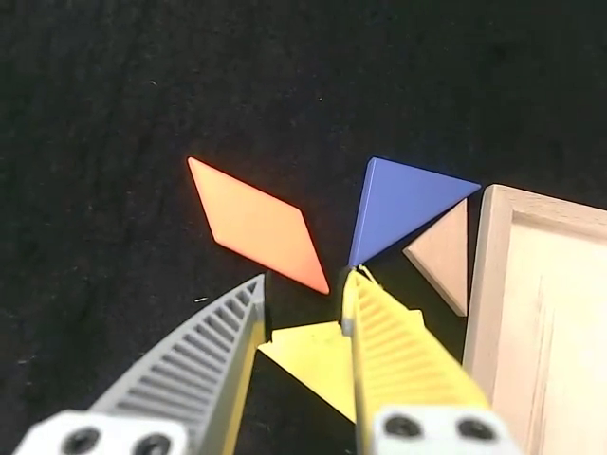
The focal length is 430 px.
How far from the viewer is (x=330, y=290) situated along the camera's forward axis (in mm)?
170

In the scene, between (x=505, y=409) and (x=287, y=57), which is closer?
(x=505, y=409)

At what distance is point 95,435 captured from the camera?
0.071 m

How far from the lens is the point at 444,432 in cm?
7.3

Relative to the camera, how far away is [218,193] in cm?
17.1

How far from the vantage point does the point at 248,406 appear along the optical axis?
0.521 feet

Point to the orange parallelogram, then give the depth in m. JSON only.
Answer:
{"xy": [254, 225], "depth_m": 0.170}

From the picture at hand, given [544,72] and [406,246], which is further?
[544,72]

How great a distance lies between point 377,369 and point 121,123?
0.139 metres

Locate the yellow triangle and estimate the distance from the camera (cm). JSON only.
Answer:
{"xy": [313, 365], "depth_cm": 15.9}

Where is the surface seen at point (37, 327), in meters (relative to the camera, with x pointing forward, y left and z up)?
(0.157, 0.093, -0.038)

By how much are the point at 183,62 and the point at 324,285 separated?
11.1cm

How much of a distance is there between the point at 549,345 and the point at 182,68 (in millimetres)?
188

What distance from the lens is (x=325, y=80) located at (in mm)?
188

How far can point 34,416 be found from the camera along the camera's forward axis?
0.498 feet

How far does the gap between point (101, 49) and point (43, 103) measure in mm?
32

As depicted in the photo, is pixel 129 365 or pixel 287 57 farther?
pixel 287 57

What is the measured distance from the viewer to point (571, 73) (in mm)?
201

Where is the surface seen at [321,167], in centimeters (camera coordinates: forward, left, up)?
(18.0, -1.2, 2.3)
